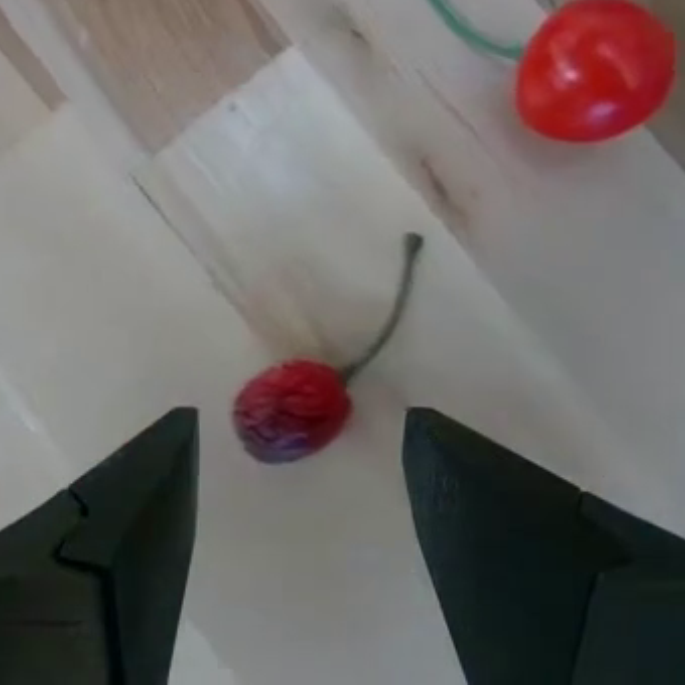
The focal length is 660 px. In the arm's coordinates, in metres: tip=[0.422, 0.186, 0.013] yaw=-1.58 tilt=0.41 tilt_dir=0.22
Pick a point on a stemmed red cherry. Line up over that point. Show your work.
Stemmed red cherry: at (295, 407)
Going straight down, the gripper lands at: (315, 434)
Error right in the image: about -0.004 m
Error up in the image: about 0.004 m
Image right, in the arm's axes = (cos(yaw), sin(yaw)) = (cos(-1.58), sin(-1.58)) = (-0.009, -1.000)
Image up, in the arm's axes = (-sin(yaw), cos(yaw)) = (1.000, -0.009)
Move = error right * image right + error up * image up = -0.004 * (-0.009, -1.000) + 0.004 * (1.000, -0.009) = (0.004, 0.004) m
Goal = tip + move = (0.422, 0.186) + (0.004, 0.004) = (0.426, 0.190) m
Length of the move = sqrt(0.004^2 + 0.004^2) = 0.006 m
Lined up to begin with (within 0.02 m)? 0.006 < 0.02, so yes
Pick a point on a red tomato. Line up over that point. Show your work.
Red tomato: at (593, 67)
Going straight down, the gripper lands at: (315, 434)
Error right in the image: about 0.046 m
Error up in the image: about 0.062 m
Image right, in the arm's axes = (cos(yaw), sin(yaw)) = (cos(-1.58), sin(-1.58)) = (-0.009, -1.000)
Image up, in the arm's axes = (-sin(yaw), cos(yaw)) = (1.000, -0.009)
Move = error right * image right + error up * image up = 0.046 * (-0.009, -1.000) + 0.062 * (1.000, -0.009) = (0.062, -0.047) m
Goal = tip + move = (0.422, 0.186) + (0.062, -0.047) = (0.484, 0.139) m
Length of the move = sqrt(0.062^2 + (-0.047)^2) = 0.078 m
Lined up to begin with (within 0.02 m)? 0.078 >= 0.02, so no
